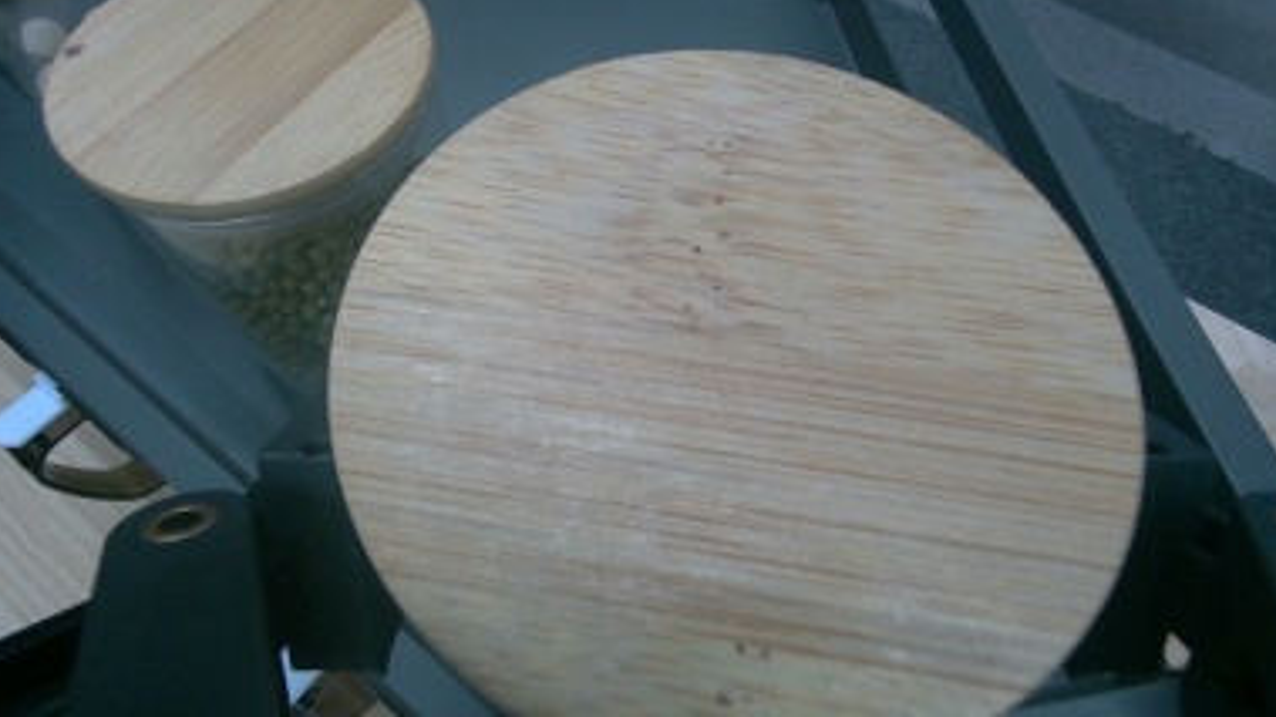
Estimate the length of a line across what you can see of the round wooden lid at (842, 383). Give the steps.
Actual span: about 5.9 cm
Opposite edges: (331, 383), (1136, 383)
Apparent span = 1136 - 331 = 805 px
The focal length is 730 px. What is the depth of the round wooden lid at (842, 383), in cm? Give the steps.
Depth = focal length * actual span / apparent span = 730 * 5.9 / 805 = 5.4 cm
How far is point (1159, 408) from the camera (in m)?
0.136
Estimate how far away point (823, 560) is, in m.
0.048
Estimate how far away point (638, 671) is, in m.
0.047
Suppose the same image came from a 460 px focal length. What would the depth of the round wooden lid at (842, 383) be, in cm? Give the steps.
Depth = focal length * actual span / apparent span = 460 * 5.9 / 805 = 3.4 cm
